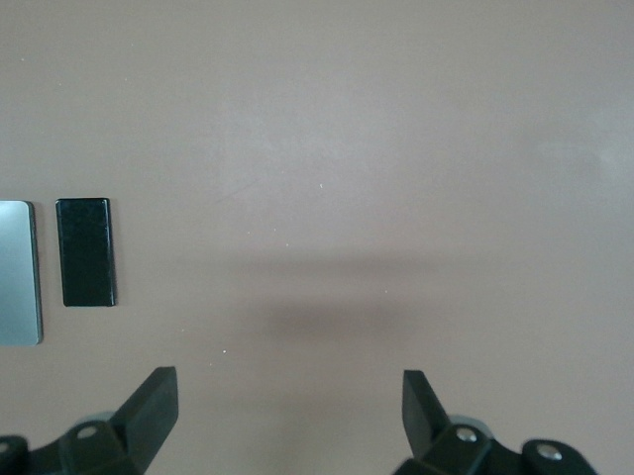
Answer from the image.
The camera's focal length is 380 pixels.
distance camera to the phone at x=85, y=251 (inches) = 22
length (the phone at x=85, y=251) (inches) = 6
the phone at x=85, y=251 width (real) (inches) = 3
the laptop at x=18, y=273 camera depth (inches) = 21
